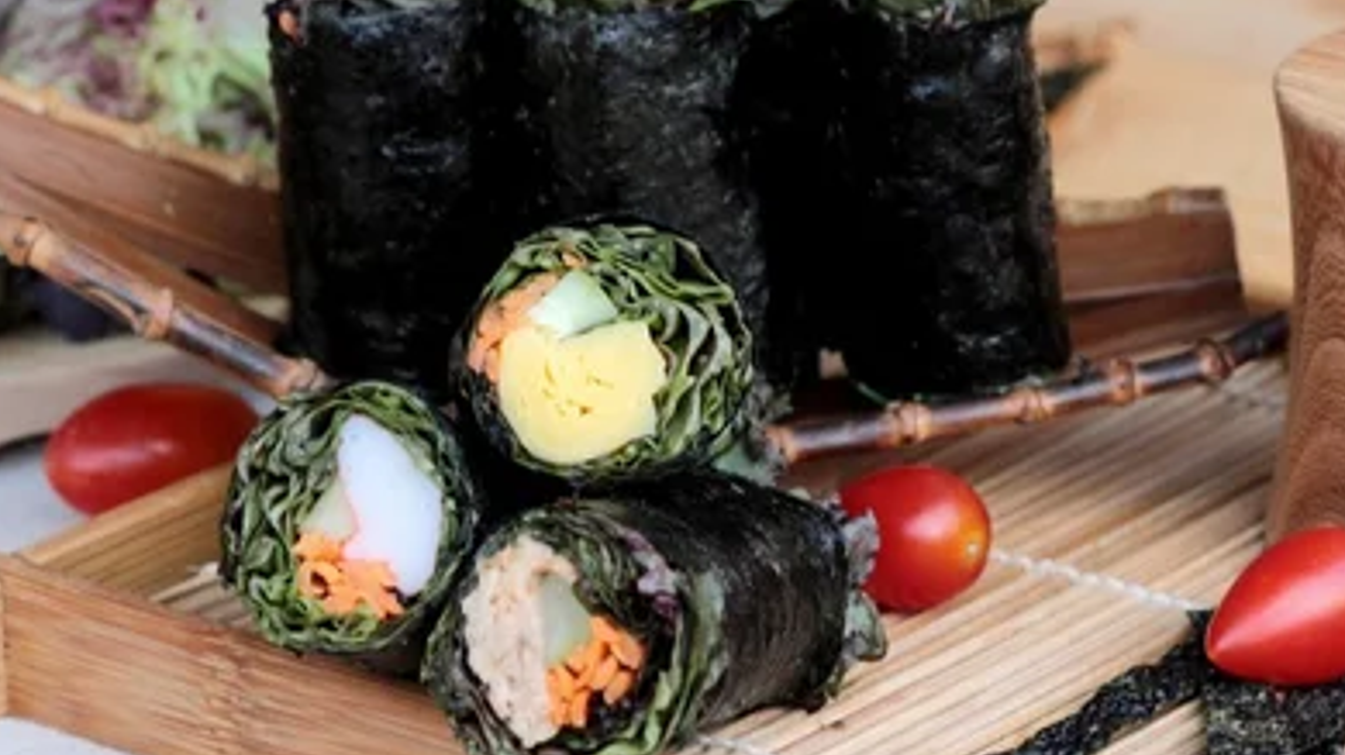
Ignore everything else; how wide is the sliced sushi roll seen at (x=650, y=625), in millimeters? 37mm
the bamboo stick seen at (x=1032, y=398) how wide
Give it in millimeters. 6mm
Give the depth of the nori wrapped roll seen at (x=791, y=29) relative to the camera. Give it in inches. 34in
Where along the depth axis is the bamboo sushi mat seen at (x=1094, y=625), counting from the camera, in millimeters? 817mm
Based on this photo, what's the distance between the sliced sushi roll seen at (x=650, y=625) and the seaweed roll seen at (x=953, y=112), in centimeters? 15cm
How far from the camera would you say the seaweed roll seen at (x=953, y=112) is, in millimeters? 838mm
